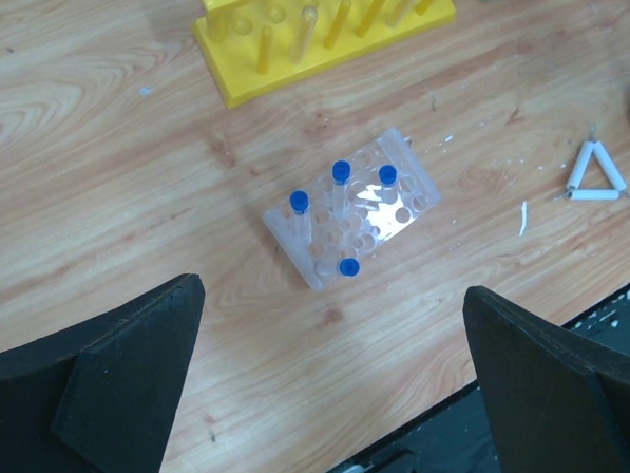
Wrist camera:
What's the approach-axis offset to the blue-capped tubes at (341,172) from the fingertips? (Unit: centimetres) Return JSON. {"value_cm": 15.8}
